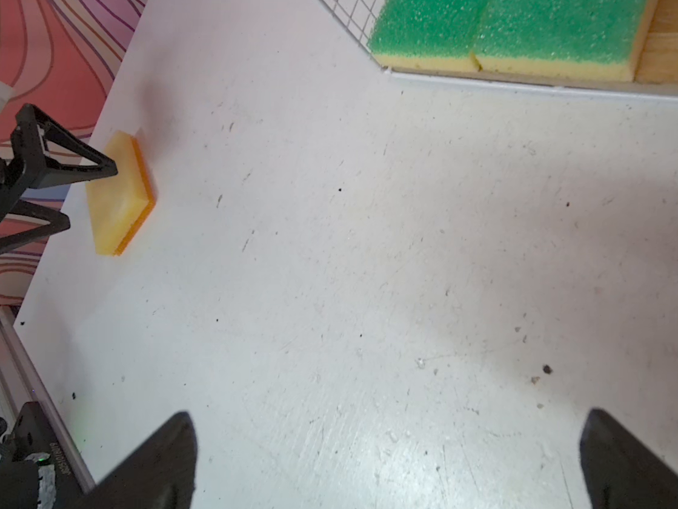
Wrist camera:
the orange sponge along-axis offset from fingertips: 29.6 cm
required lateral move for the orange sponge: left
